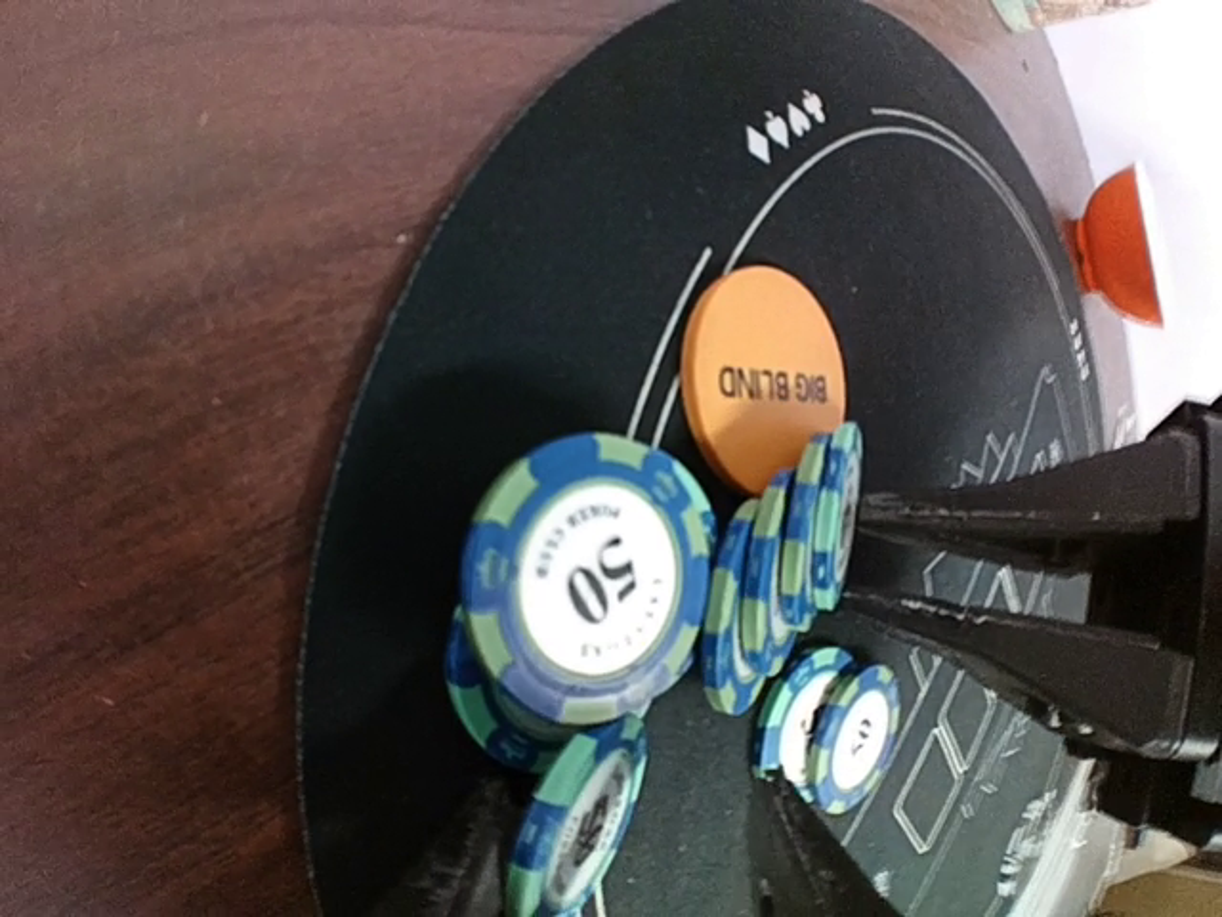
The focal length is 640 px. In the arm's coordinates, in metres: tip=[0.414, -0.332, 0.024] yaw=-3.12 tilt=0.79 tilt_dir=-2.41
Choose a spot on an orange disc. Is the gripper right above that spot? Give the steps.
Orange disc: at (760, 373)
Spot straight below the gripper: (629, 802)
Offset right in the picture ≈ 0.037 m
Offset up in the picture ≈ 0.074 m
Picture right, in the arm's axes = (cos(yaw), sin(yaw)) = (cos(-3.12), sin(-3.12)) = (-1.000, -0.022)
Picture up, in the arm's axes = (-sin(yaw), cos(yaw)) = (0.022, -1.000)
Move = offset right × picture right + offset up × picture up = 0.037 × (-1.000, -0.022) + 0.074 × (0.022, -1.000) = (-0.035, -0.075) m
New position = tip + move = (0.414, -0.332) + (-0.035, -0.075) = (0.379, -0.407) m
Distance to move = √((-0.035)² + (-0.075)²) = 0.083 m
Lined up (within 0.02 m)? 0.083 ≥ 0.02, so no
